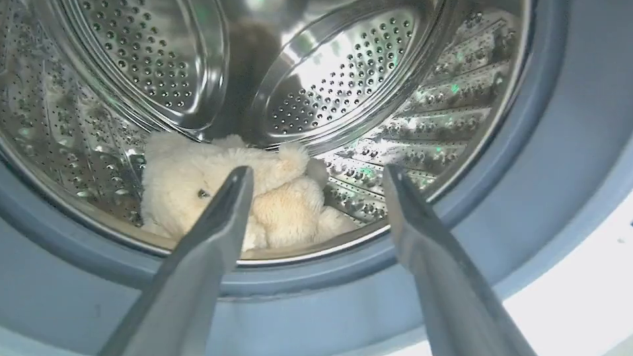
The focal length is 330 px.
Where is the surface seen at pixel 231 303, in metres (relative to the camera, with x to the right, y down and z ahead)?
(-0.062, 0.091, 0.241)

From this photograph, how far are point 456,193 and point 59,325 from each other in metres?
0.248

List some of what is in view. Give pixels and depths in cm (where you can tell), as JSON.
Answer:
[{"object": "grey rubber ring", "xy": [570, 123]}, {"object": "fluffy cream-beige plush laundry", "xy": [279, 203], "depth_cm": 31.8}, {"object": "perforated steel drum", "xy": [126, 25]}]

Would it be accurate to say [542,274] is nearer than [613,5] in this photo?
No

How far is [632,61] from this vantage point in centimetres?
12.3

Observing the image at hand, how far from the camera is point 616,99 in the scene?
13.6cm

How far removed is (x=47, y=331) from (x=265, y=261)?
0.151 meters

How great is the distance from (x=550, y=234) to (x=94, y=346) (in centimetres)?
25.1

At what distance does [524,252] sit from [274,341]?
0.553 feet

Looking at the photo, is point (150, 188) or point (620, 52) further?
point (150, 188)

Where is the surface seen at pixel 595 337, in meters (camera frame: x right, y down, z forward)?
(0.197, 0.114, 0.221)

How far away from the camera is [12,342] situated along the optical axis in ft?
0.482

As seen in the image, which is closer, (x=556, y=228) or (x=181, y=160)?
(x=556, y=228)

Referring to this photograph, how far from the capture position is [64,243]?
0.601 feet

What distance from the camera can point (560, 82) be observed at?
0.170 m

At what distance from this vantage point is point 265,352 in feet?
0.715

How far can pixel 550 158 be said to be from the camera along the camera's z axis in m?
0.178

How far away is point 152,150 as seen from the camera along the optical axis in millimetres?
311
